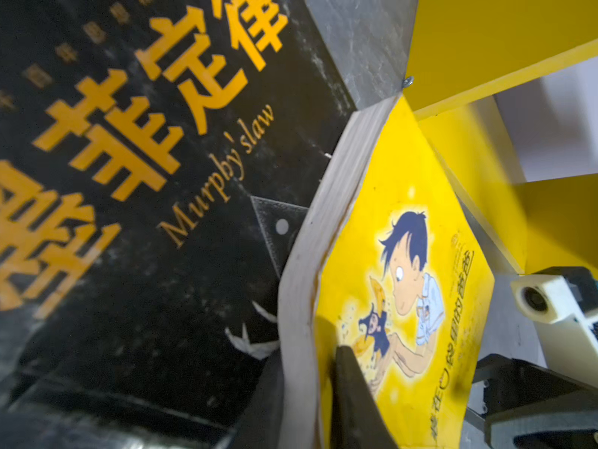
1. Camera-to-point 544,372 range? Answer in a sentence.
It's 0.181 m away.
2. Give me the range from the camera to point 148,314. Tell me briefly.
About 0.075 m.
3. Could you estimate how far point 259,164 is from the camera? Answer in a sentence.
I'd say 0.096 m.
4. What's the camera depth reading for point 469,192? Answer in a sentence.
It's roughly 0.299 m from the lens.
